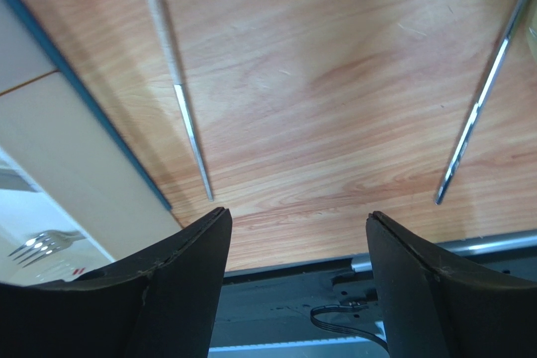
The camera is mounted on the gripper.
1. In the approach direction, what's the distance between the fingertips and the silver utensil at [508, 33] (centimetres)? Round it.
9
2. Where does the silver fork sit laterally compared with the fingertips (centimetres)? Round it. Positive means right.
-26
3. gripper pushed 14 cm where it points... still short of the silver fork?
No.
4. can u tell if the silver utensil at [508, 33] is left or right of gripper
right
